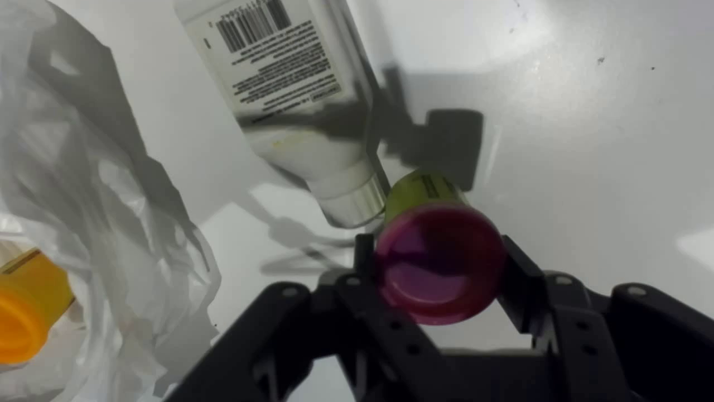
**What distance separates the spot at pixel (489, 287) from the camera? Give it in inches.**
Close to 6 in.

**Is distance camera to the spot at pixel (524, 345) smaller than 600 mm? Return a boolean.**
true

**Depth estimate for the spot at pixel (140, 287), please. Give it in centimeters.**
That's 21 cm.

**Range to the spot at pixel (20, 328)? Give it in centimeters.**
Roughly 21 cm from the viewpoint.

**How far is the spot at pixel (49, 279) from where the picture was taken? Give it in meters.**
0.23 m, roughly.

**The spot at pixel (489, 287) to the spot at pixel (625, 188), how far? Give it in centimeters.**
Roughly 12 cm.

